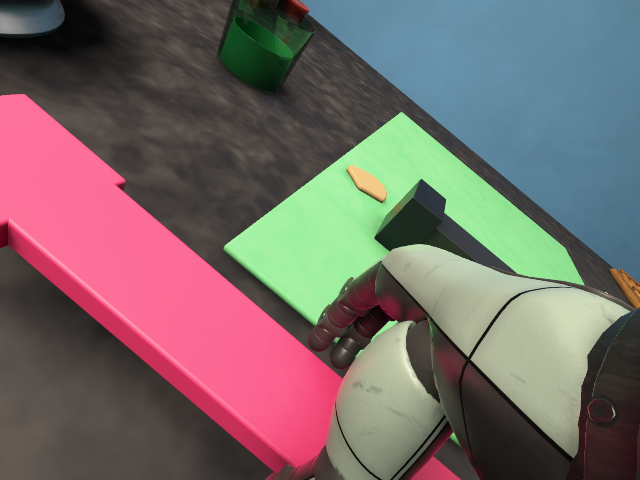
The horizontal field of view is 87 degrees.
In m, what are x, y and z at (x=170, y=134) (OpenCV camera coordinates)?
(-0.178, -0.126, 0.400)

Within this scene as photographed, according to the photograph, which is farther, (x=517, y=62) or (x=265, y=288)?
(x=517, y=62)

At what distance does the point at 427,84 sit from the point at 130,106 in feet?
5.920

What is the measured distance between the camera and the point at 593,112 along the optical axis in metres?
1.638

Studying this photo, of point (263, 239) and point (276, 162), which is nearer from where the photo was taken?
point (263, 239)

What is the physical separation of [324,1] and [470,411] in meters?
2.238

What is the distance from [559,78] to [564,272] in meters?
1.210

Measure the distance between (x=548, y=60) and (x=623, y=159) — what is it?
0.626 m

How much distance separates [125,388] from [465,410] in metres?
0.217

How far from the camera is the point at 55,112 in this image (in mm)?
325

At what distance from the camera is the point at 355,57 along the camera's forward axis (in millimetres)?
1439

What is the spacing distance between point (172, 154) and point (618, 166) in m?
2.152

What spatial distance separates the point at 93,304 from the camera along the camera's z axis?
5.89 inches

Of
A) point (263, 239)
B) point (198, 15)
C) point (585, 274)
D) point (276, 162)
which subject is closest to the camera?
point (263, 239)

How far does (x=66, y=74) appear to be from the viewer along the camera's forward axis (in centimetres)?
36.9

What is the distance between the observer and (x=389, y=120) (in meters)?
1.035

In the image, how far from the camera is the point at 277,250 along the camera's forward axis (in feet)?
1.159

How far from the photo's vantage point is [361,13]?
5.936 ft

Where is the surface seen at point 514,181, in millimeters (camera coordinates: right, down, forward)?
(1103, -332, 1897)

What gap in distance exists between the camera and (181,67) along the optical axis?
1.720ft

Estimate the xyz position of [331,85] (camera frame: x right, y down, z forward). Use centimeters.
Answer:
(3.2, -43.1, 93.4)

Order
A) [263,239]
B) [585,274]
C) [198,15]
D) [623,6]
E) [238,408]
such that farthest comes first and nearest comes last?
[623,6], [585,274], [198,15], [263,239], [238,408]
